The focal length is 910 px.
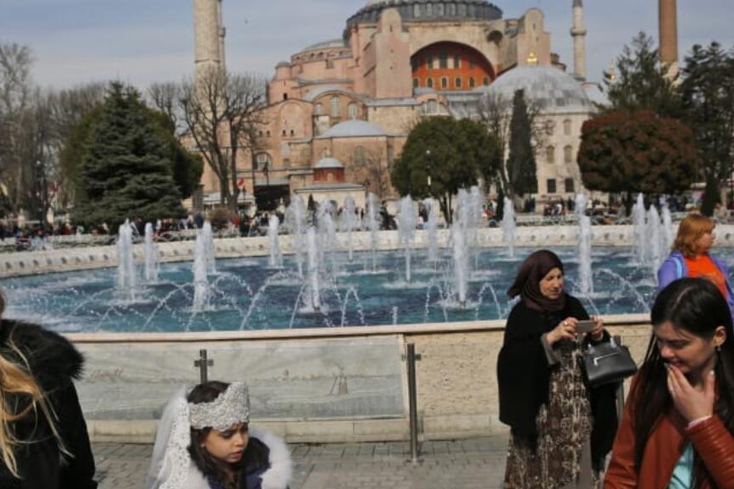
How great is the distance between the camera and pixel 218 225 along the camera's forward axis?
43.7 meters

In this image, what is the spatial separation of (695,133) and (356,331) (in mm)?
42103

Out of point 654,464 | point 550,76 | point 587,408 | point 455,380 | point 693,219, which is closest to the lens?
point 654,464

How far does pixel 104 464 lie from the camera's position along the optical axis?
20.9ft

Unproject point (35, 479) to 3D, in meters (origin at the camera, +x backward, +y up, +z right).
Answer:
(-2.39, -0.62, -0.87)

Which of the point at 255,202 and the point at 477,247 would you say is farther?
the point at 255,202

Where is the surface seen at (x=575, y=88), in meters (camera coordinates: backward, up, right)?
(-78.32, 13.33, 17.80)

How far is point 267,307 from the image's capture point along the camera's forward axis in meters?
17.2

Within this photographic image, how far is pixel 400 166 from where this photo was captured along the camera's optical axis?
182 feet

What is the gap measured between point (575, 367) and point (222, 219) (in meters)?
40.5

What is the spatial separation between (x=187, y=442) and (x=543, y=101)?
74.2 m

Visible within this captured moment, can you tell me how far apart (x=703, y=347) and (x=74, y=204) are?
4198cm

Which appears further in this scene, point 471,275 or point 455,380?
point 471,275

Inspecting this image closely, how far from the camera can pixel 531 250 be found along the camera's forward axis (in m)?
30.3

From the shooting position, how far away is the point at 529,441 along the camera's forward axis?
4477mm

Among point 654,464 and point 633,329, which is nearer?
point 654,464

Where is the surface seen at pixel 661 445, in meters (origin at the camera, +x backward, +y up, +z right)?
(-2.53, -0.55, 0.81)

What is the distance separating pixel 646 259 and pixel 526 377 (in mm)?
21601

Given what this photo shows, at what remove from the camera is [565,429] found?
443 cm

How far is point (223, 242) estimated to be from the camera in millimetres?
31122

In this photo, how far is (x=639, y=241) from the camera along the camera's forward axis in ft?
90.3

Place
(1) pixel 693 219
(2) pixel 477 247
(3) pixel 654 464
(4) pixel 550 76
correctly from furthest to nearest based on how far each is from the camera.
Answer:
(4) pixel 550 76
(2) pixel 477 247
(1) pixel 693 219
(3) pixel 654 464

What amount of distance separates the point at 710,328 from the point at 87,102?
58.0m
